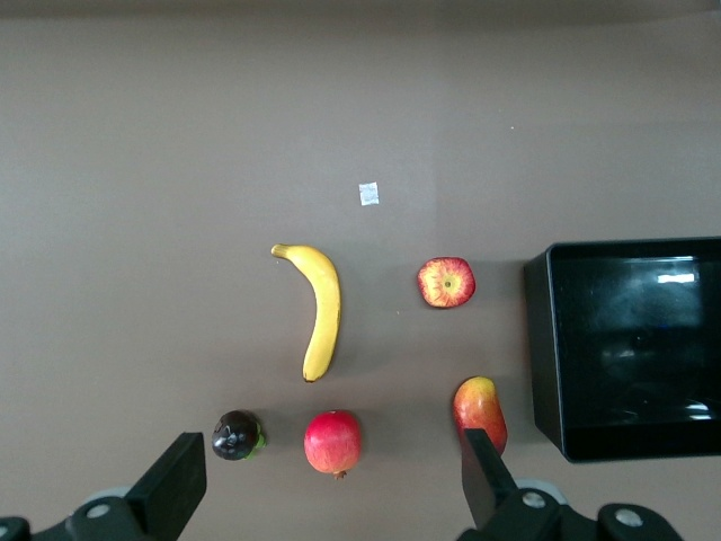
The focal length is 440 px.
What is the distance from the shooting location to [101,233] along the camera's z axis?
60.3 cm

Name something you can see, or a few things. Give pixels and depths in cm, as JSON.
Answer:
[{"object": "mango", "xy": [481, 413], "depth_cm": 56.1}, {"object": "pomegranate", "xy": [334, 442], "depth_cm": 55.5}, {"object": "dark fruit", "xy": [237, 435], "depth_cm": 56.9}, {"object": "apple", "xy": [446, 283], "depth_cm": 55.0}, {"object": "box", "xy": [542, 351], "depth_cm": 54.6}, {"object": "banana", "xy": [321, 311], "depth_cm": 57.9}]

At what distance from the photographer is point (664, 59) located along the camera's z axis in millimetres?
591

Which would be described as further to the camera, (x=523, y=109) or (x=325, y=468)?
(x=523, y=109)

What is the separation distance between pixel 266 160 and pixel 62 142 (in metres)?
0.284

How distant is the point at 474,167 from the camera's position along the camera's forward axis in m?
0.599

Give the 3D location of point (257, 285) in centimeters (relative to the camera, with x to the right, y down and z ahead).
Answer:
(-14.8, 1.4, 60.7)

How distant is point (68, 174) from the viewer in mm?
599

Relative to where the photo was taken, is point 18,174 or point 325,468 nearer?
point 325,468

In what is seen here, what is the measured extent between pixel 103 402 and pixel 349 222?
43.4 centimetres

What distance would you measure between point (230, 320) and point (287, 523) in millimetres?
304

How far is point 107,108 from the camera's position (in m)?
0.595

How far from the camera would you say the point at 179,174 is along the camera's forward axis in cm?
59.9

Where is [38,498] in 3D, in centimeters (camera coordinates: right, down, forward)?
(-46.7, 32.1, 62.3)

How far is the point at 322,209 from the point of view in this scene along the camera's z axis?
1.975ft

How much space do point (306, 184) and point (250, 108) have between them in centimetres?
12.8

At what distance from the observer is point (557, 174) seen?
0.599 m
